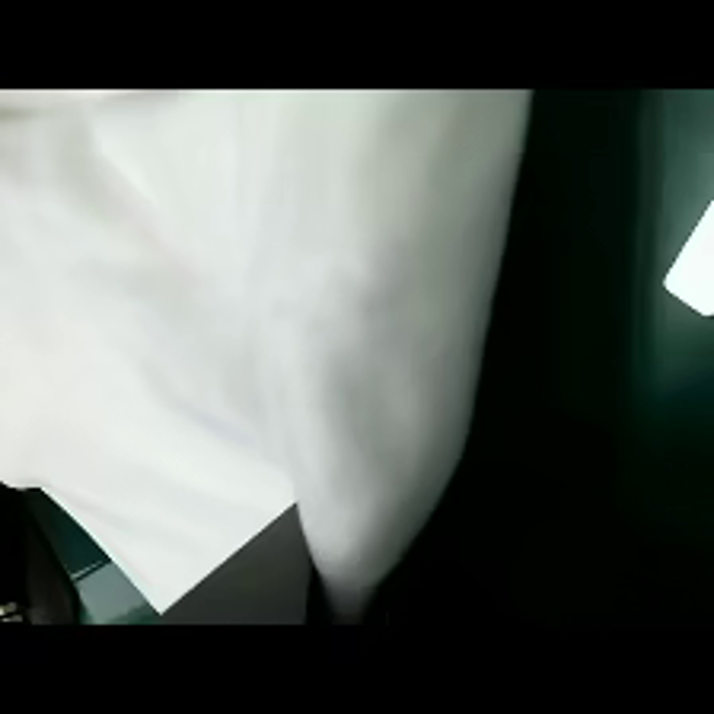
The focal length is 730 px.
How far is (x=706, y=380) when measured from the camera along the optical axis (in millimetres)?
92

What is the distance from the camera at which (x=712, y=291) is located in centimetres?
8.7

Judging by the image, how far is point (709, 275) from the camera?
0.09m
